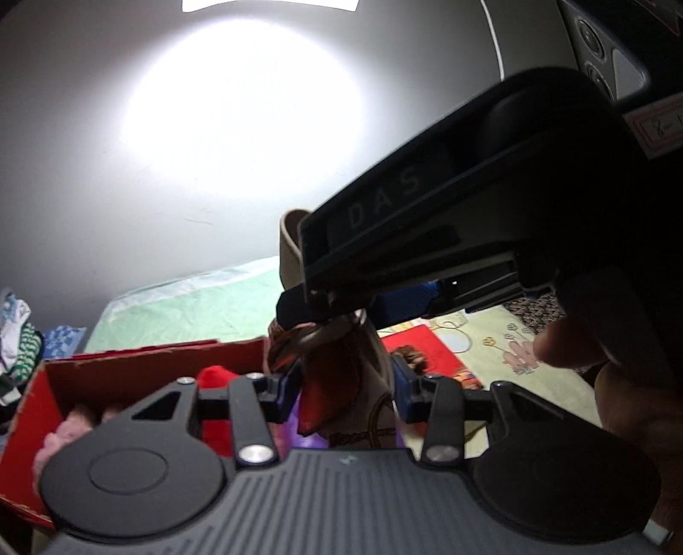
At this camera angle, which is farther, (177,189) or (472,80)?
(472,80)

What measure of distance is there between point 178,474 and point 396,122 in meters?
0.714

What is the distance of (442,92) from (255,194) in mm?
486

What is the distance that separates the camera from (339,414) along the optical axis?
0.113 metres

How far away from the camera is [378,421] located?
0.112m

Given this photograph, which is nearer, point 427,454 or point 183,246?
point 427,454

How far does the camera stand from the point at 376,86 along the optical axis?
22.70 inches

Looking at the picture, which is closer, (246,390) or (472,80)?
(246,390)

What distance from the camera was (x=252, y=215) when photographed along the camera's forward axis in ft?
2.025

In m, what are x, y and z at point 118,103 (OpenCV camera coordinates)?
(-0.446, -0.342, 0.406)

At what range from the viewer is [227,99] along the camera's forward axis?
49.2cm

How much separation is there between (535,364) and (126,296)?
2.534ft

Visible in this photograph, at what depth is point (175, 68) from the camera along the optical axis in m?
0.421

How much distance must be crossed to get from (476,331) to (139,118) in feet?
2.319

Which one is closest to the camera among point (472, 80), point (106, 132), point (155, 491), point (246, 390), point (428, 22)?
point (155, 491)

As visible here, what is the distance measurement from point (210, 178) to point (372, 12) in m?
0.489

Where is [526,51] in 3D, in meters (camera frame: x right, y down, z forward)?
(0.505, -0.677, 0.632)

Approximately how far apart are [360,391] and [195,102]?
599 millimetres

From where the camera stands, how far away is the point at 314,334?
11.7 centimetres

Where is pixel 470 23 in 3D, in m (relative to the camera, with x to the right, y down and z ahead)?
(0.294, -0.651, 0.551)

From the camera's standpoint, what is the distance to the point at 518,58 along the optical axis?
639 mm

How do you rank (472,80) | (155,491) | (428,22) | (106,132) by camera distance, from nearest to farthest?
1. (155,491)
2. (106,132)
3. (428,22)
4. (472,80)

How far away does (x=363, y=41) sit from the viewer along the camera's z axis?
517mm
